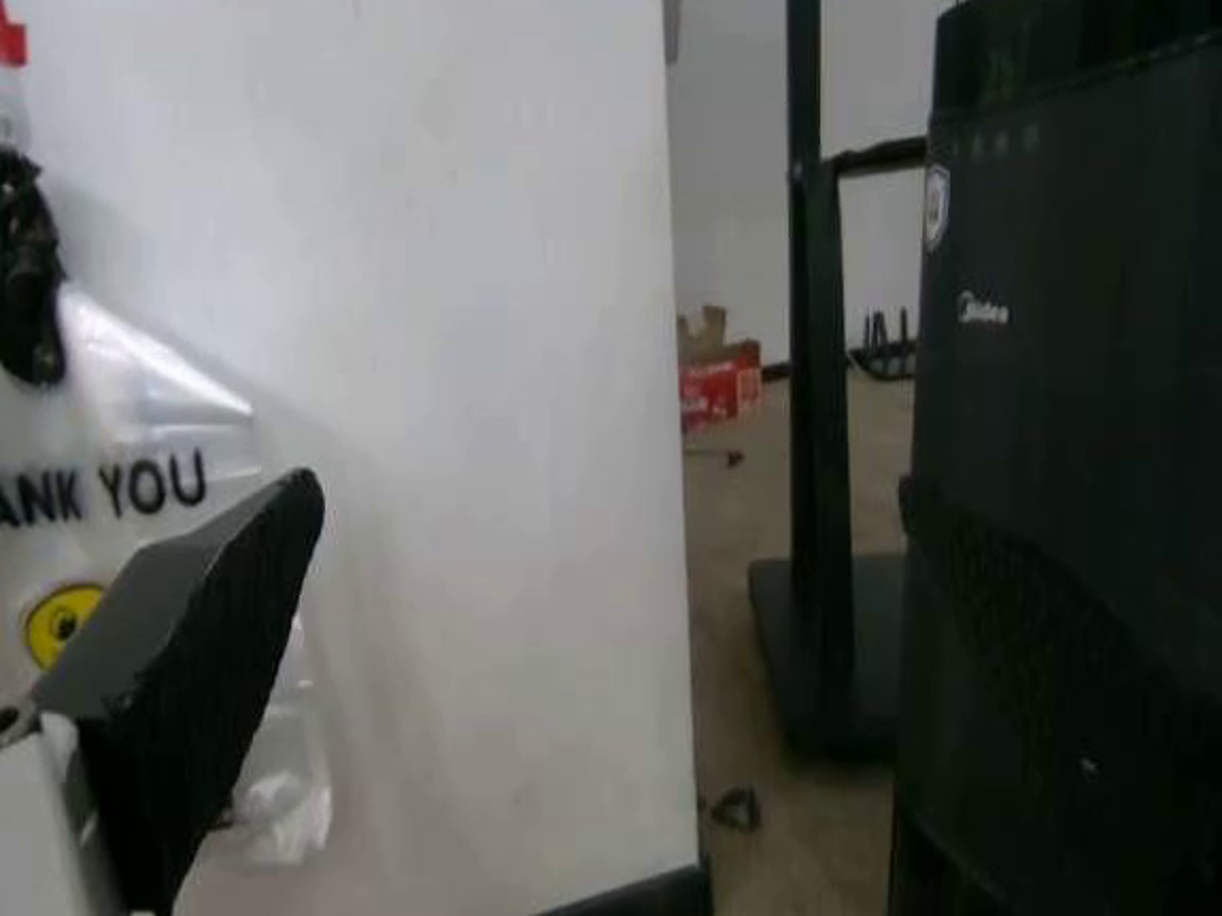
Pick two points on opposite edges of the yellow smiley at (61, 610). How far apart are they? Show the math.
Actual size: about 6.1 cm
Opposite edges: (30, 652), (80, 586)
Apparent size = sqrt((80 - 30)^2 + (652 - 586)^2) = 83 px
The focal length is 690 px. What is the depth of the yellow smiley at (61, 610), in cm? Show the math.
Depth = focal length * actual size / apparent size = 690 * 6.1 / 83 = 50.7 cm
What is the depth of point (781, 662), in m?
1.005
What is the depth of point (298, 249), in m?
0.542
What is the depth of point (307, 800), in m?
0.549
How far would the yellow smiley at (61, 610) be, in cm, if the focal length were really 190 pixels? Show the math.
Depth = focal length * actual size / apparent size = 190 * 6.1 / 83 = 14.0 cm
